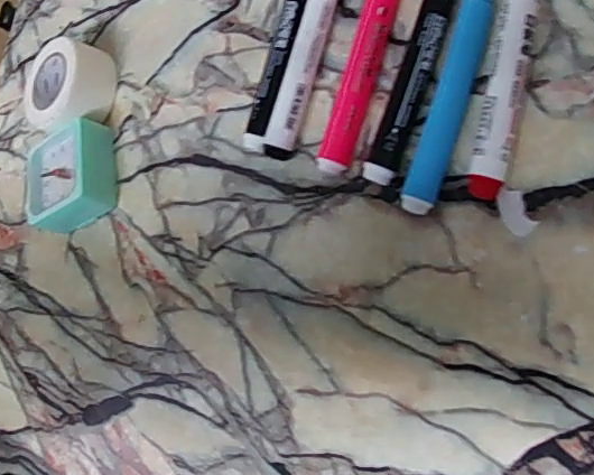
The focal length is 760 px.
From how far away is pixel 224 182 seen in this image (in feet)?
1.362

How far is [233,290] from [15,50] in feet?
1.156

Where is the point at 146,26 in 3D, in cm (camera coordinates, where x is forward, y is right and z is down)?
(48.8, -10.0, -14.1)

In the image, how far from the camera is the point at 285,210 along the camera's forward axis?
0.384m

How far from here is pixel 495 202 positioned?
1.020 ft

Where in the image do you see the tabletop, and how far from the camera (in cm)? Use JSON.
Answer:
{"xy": [553, 345], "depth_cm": 28.3}

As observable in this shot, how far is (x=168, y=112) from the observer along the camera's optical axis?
456mm

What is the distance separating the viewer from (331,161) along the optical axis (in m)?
0.356

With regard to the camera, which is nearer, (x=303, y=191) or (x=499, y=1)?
(x=499, y=1)

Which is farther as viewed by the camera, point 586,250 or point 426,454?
point 426,454

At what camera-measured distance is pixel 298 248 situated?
37.5cm

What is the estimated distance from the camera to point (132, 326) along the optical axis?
17.43 inches

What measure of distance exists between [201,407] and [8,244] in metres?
0.246

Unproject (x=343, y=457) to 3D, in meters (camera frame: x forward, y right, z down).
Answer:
(0.335, 0.023, 0.101)

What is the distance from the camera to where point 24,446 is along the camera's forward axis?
493 millimetres

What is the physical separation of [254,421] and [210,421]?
31 mm

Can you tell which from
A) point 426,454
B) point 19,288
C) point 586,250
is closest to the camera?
point 586,250

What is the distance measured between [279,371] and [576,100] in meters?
0.188
